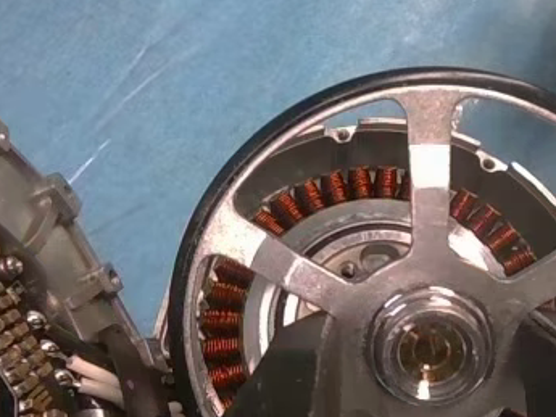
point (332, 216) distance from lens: 11.1 cm
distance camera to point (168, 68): 20.5 cm
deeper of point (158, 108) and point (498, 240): point (158, 108)
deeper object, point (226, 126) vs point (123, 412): point (226, 126)
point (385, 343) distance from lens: 9.3 cm
